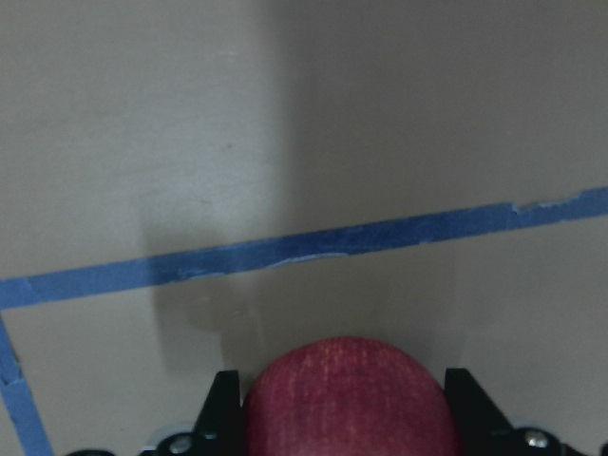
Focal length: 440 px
estimated 3D distance, the surface at (x=115, y=113) to the apple at (x=344, y=393) (m) ... 0.104
deeper of the surface at (x=258, y=309) and the surface at (x=139, y=48) ... surface at (x=258, y=309)
front-most of the surface at (x=496, y=294), the apple at (x=344, y=393) ... apple at (x=344, y=393)
true distance the surface at (x=139, y=48) to the surface at (x=417, y=128) (m) ... 0.085
